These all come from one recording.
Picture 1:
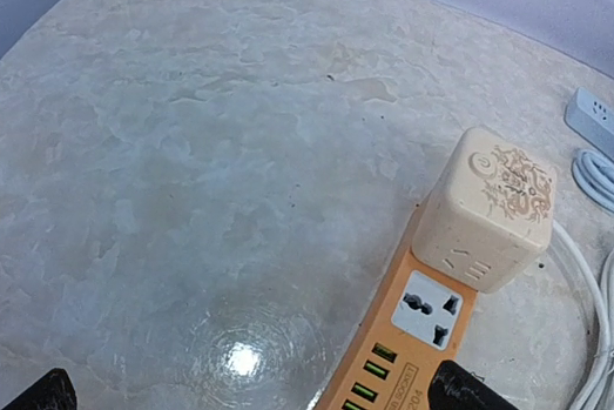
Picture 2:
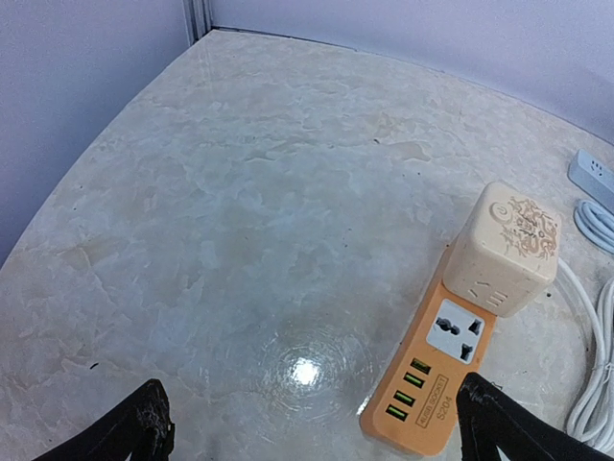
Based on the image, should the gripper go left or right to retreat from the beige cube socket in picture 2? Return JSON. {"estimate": "left"}
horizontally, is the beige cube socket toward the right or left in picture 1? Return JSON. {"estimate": "right"}
